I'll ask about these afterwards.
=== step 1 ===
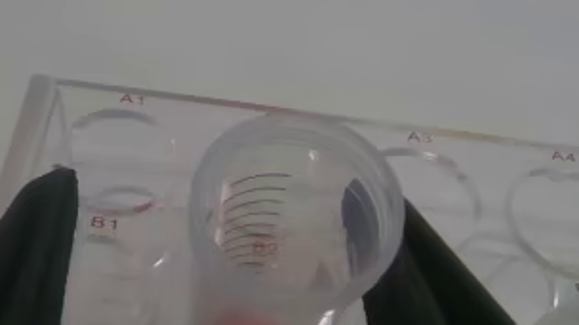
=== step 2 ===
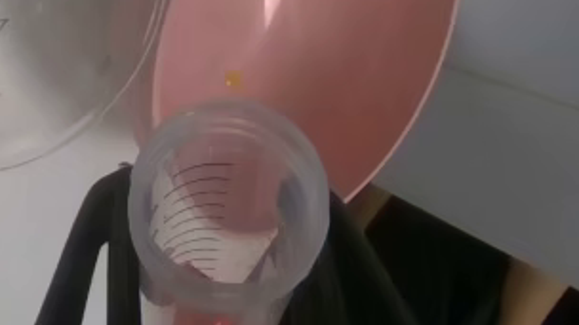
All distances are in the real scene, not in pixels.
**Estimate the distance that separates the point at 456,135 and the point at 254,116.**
46.6 cm

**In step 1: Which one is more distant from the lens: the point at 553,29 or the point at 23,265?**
The point at 553,29

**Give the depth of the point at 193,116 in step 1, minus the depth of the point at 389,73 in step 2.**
-5.8 cm

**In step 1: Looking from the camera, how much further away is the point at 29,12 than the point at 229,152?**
12.6 cm

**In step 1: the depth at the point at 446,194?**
24.2 cm

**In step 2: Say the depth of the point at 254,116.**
11.0 cm

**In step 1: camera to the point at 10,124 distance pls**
21.8 cm

